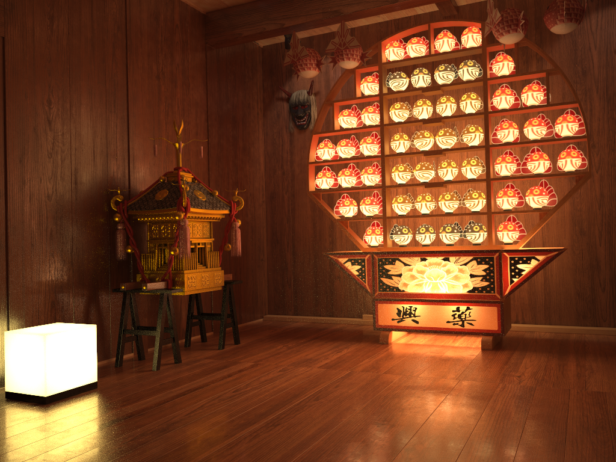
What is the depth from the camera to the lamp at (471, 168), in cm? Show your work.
Opposite edges: (463, 174), (482, 161)
Real size across the line of sight ≈ 15.9 cm
Size in the image = sqrt((482 - 463)^2 + (174 - 161)^2) = 23 px
Focal length ≈ 530 px
Depth = focal length * real size / size in the image = 530 * 15.9 / 23 = 366.4 cm
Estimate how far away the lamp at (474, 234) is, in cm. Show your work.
Opposite edges: (465, 225), (484, 239)
Real size across the line of sight ≈ 15.8 cm
Size in the image = sqrt((484 - 465)^2 + (239 - 225)^2) = 24 px
Depth = focal length * real size / size in the image = 530 * 15.8 / 24 = 348.9 cm
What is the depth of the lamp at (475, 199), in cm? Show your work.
Opposite edges: (464, 193), (484, 205)
Real size across the line of sight ≈ 15.8 cm
Size in the image = sqrt((484 - 464)^2 + (205 - 193)^2) = 23 px
Depth = focal length * real size / size in the image = 530 * 15.8 / 23 = 364.1 cm
